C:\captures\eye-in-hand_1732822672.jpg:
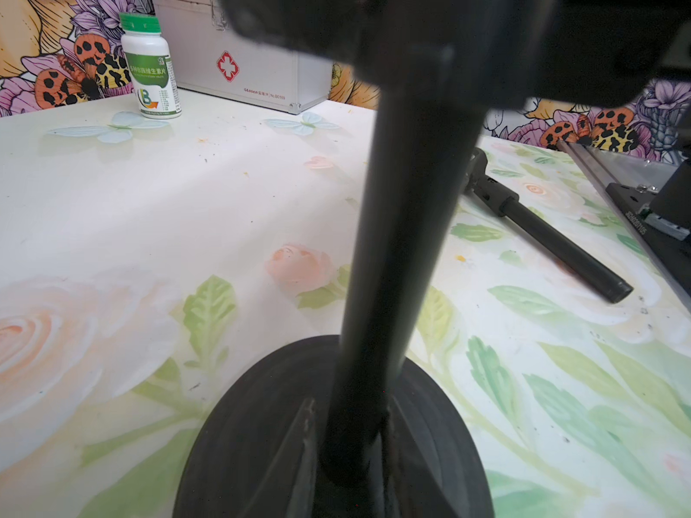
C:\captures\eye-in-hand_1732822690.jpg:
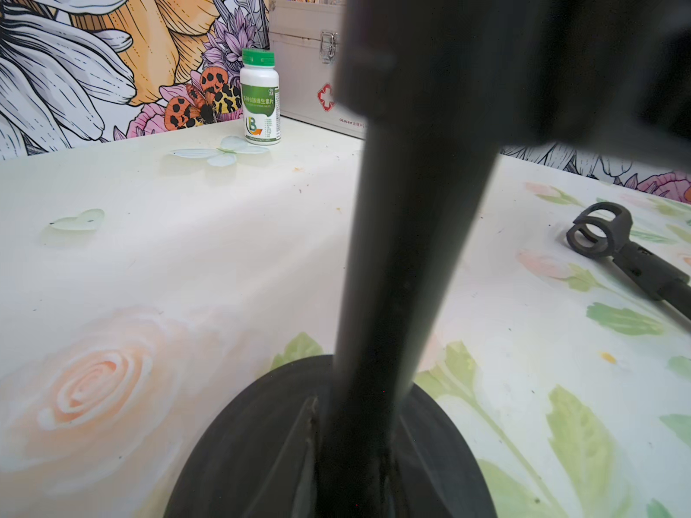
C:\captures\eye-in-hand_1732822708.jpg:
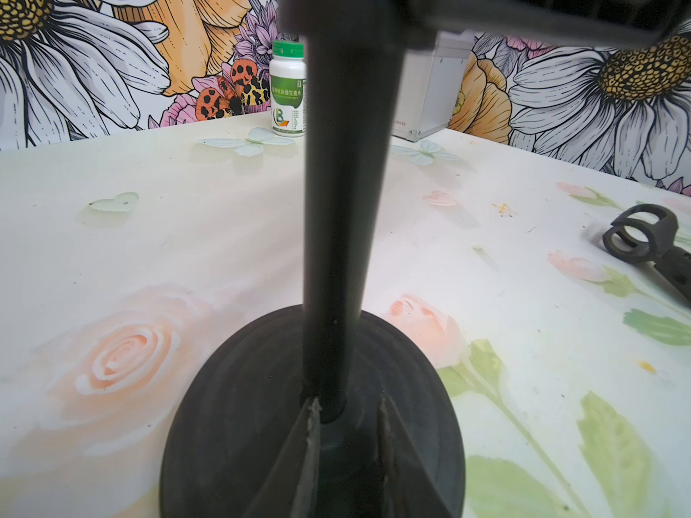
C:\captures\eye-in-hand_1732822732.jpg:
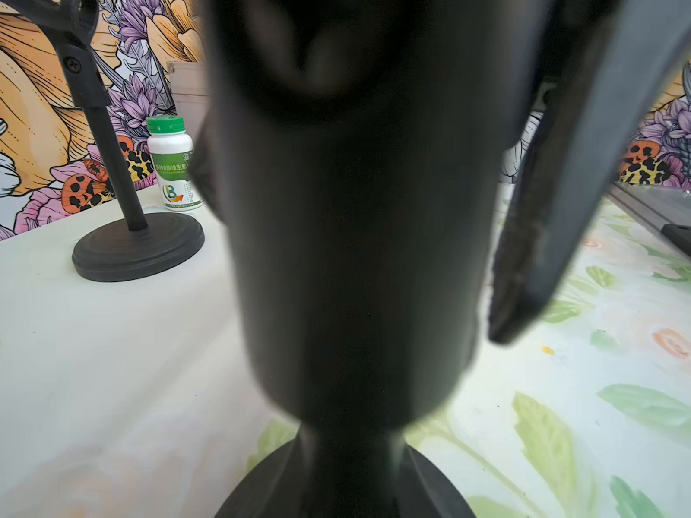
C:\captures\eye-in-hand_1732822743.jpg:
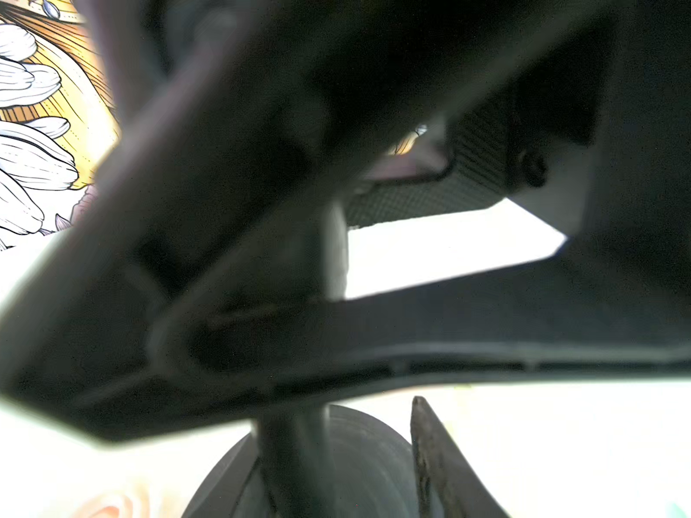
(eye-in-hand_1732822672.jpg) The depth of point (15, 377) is 0.137 m.
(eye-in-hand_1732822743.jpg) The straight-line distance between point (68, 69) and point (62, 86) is 0.022 m.
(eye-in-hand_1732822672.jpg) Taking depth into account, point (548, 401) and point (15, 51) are 0.651 m apart.
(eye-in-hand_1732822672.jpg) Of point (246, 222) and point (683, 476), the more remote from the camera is point (246, 222).
